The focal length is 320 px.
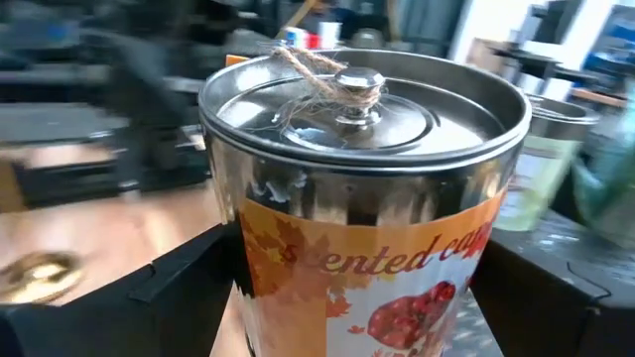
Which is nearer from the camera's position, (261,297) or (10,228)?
(261,297)

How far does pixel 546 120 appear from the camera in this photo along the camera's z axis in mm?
182

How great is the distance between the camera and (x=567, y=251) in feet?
0.74

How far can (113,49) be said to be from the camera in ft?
0.75

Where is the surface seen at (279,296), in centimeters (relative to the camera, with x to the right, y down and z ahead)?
(-1.0, 2.8, 7.6)

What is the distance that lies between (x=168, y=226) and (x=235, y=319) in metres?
0.16

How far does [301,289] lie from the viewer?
7.2 cm

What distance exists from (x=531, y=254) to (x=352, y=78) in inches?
2.45

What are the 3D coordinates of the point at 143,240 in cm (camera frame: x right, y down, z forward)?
(-20.5, 7.1, 36.5)

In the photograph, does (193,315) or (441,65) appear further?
(441,65)

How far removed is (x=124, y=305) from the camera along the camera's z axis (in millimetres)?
55

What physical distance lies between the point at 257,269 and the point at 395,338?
3.7 cm

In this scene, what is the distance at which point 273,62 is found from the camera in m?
0.10

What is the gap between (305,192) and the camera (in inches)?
2.36

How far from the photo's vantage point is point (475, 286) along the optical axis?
94mm

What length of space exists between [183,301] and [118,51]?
8.97 inches
